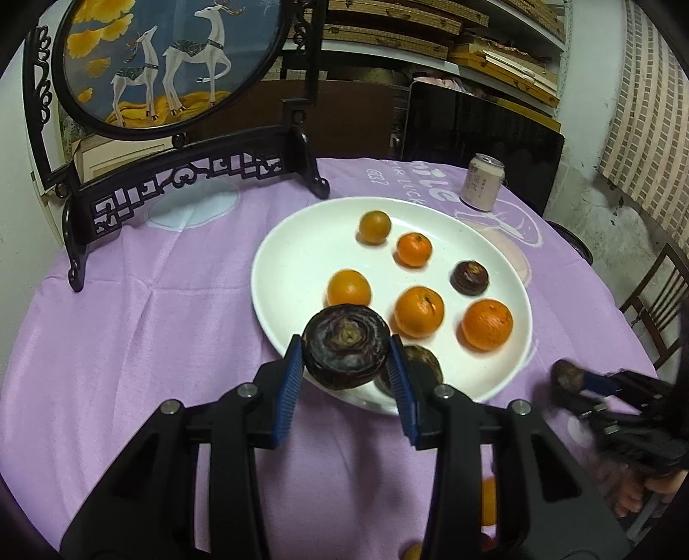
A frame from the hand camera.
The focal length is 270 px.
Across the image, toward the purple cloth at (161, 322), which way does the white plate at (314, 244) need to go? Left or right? left
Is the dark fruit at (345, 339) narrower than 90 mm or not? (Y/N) Y.
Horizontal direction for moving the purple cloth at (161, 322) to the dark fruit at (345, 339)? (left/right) right
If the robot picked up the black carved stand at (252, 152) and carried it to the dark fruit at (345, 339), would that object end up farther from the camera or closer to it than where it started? closer
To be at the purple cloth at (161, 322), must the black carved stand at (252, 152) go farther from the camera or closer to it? closer
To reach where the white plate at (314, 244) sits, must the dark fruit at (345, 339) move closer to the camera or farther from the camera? farther
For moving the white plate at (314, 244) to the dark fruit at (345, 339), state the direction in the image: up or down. down
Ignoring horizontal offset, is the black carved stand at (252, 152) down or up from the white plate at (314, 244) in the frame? up
